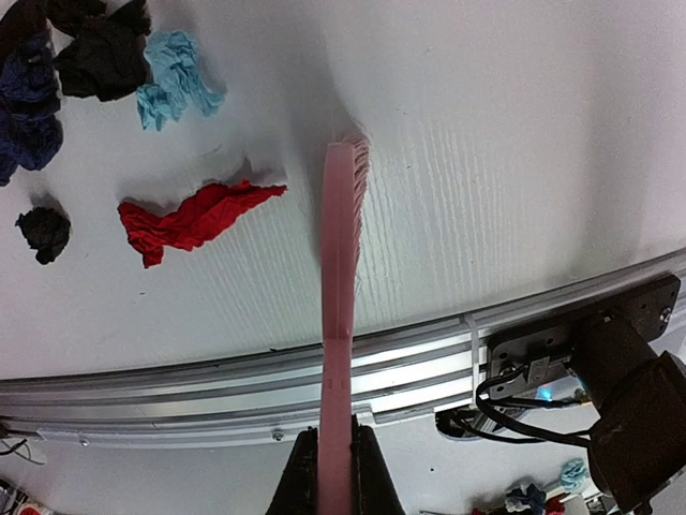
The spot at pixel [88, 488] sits 0.397 metres from the camera.
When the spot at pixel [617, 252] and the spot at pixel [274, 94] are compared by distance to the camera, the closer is the spot at pixel [274, 94].
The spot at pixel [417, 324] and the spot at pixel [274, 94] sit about 0.177 metres from each other.
